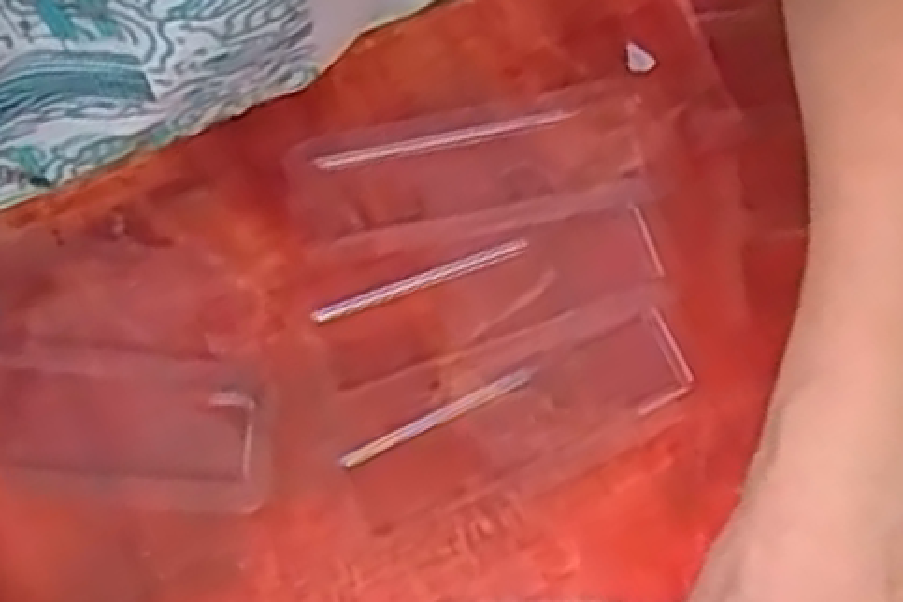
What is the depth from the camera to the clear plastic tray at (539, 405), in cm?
42.8
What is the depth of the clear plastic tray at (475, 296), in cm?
43.8
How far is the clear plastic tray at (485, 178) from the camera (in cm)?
44.9
